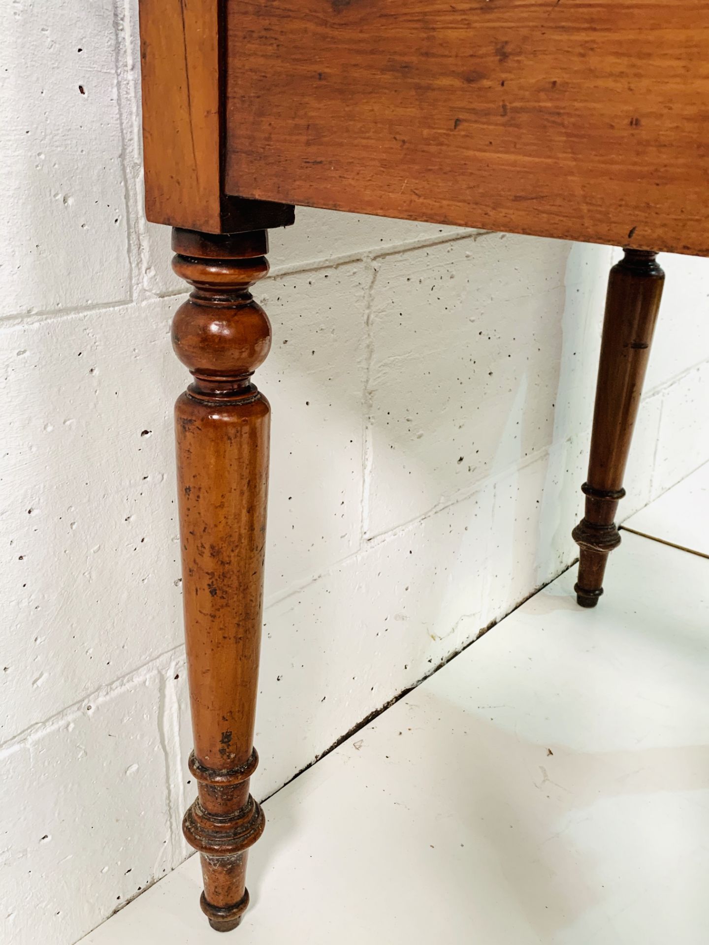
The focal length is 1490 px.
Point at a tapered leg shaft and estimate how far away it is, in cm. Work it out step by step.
Location: (224, 546)
Edges: (219, 239), (224, 929)
Apparent size = sqrt((224 - 219)^2 + (929 - 239)^2) = 690 px
Real size ≈ 37.0 cm
Depth = focal length * real size / apparent size = 1490 * 37.0 / 690 = 79.9 cm
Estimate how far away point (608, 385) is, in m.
1.195
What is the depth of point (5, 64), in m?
0.765
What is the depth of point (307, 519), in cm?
101.4
